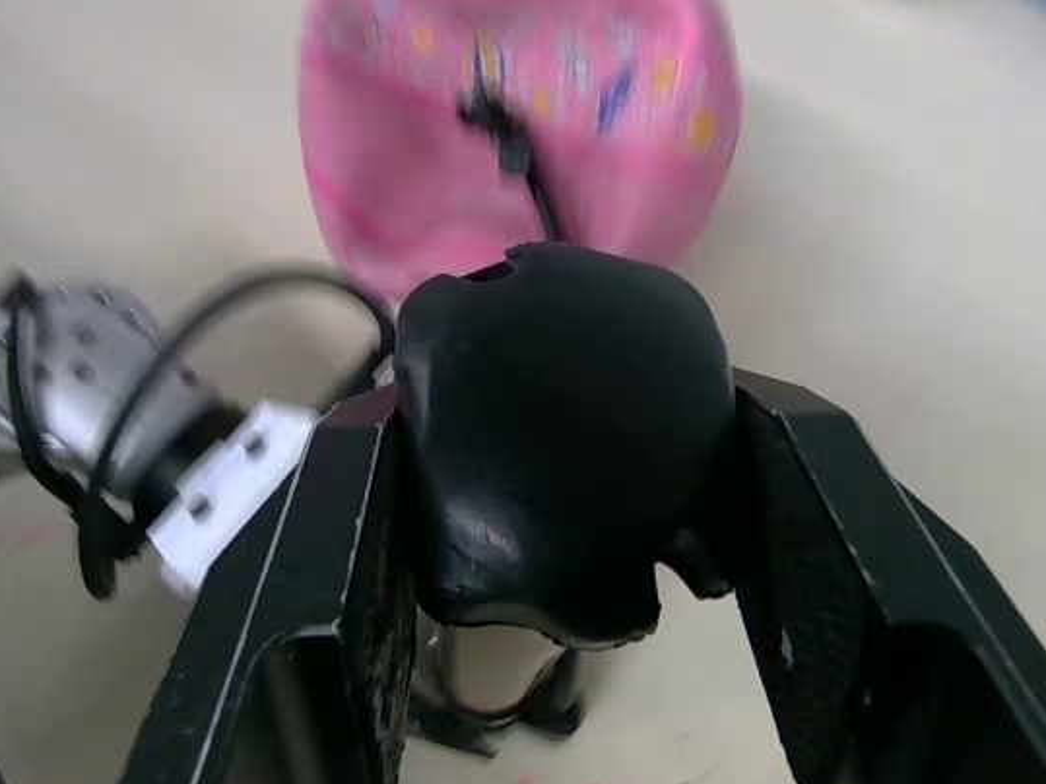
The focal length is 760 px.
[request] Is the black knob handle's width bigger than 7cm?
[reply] no
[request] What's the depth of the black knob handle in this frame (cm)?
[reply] 7.4cm
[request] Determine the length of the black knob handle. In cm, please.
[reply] 4.6cm
